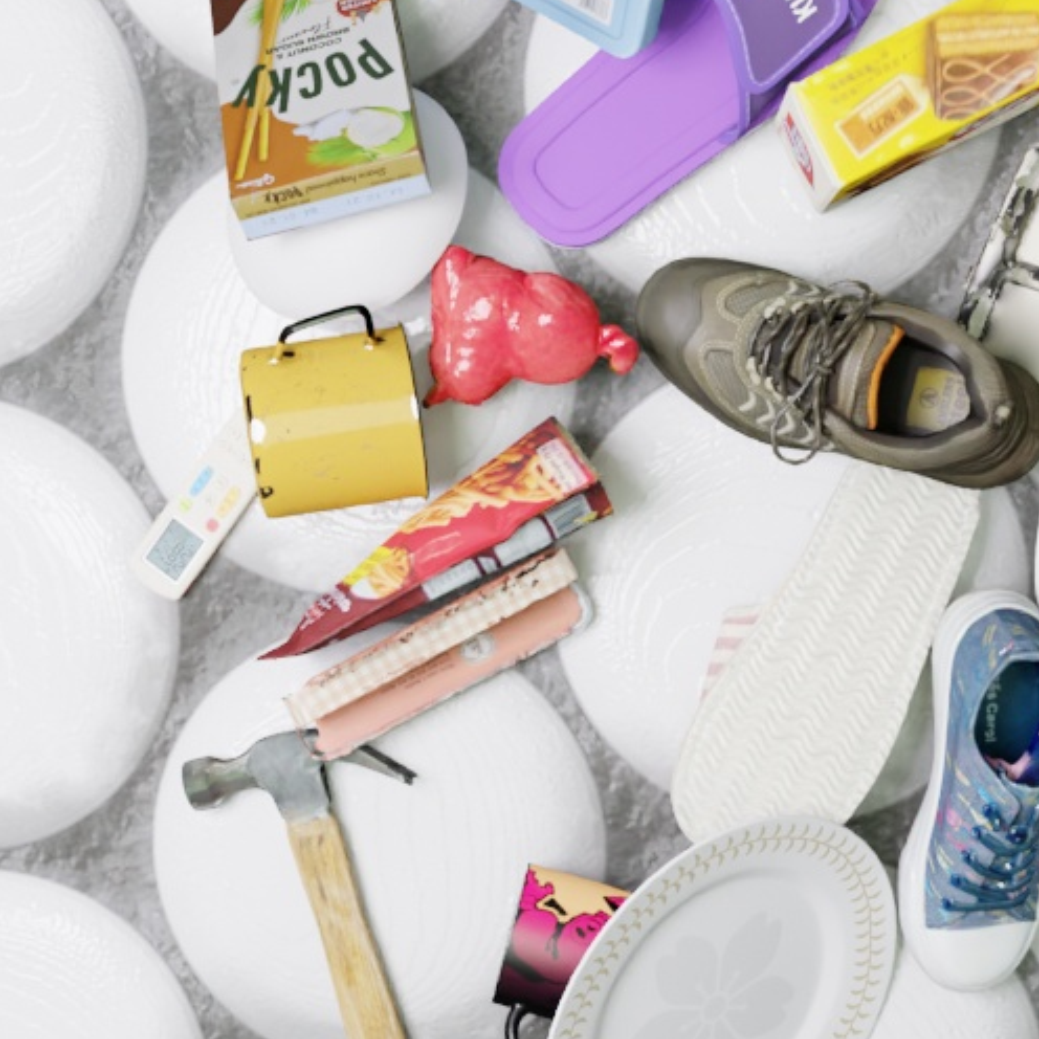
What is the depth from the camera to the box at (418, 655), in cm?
109.3
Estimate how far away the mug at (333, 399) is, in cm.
106.2
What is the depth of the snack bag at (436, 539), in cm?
106.6
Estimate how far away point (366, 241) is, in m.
1.047
